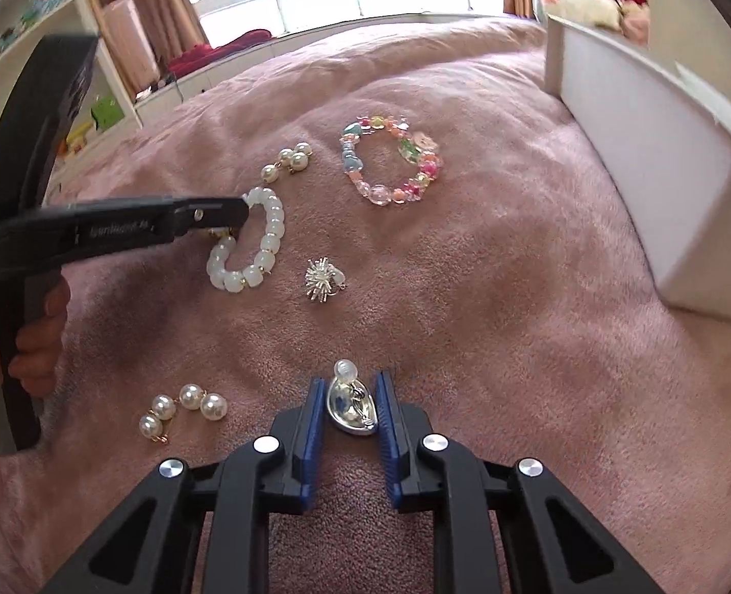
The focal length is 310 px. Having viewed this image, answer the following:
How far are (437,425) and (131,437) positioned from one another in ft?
0.448

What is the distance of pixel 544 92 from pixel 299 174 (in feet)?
0.946

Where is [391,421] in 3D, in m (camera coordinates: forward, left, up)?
(0.088, -0.008, -0.037)

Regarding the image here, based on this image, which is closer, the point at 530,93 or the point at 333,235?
the point at 333,235

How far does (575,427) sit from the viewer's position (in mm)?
89

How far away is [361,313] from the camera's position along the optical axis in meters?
0.131

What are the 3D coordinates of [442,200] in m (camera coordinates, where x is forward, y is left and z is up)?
(0.158, -0.041, 0.052)

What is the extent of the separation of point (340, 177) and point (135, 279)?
14.0 cm

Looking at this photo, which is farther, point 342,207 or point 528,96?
point 528,96

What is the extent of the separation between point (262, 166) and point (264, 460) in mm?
192

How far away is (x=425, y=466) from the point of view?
0.232 feet

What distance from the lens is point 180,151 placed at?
235mm

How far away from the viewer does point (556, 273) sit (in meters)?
0.123

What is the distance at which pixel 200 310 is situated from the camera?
0.141 m

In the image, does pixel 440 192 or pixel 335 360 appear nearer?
pixel 335 360

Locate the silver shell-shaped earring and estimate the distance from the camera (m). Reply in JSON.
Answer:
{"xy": [349, 408], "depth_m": 0.107}

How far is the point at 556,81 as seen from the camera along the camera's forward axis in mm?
230

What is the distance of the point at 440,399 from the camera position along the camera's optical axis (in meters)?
0.107
